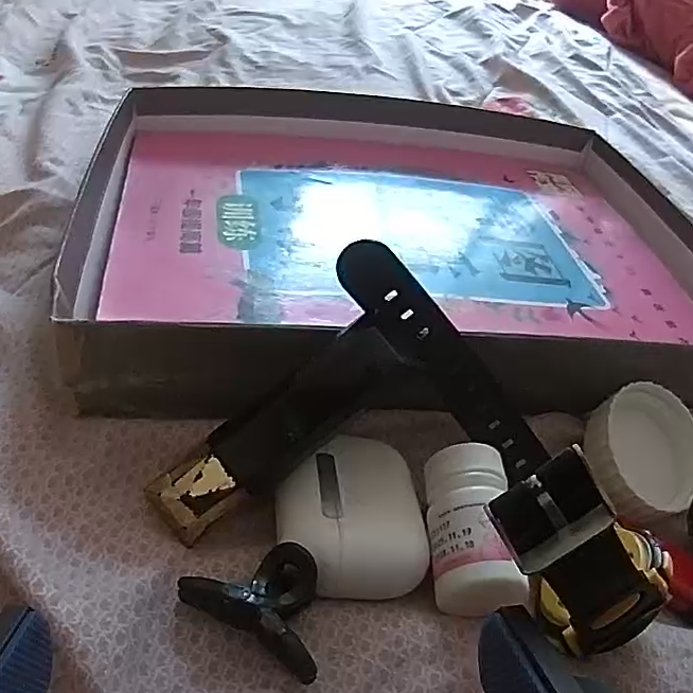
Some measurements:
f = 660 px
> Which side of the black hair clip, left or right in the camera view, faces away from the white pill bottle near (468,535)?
left
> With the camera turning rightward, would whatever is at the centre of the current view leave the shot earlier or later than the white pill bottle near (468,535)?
earlier
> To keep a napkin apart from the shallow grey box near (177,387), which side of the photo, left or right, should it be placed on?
right
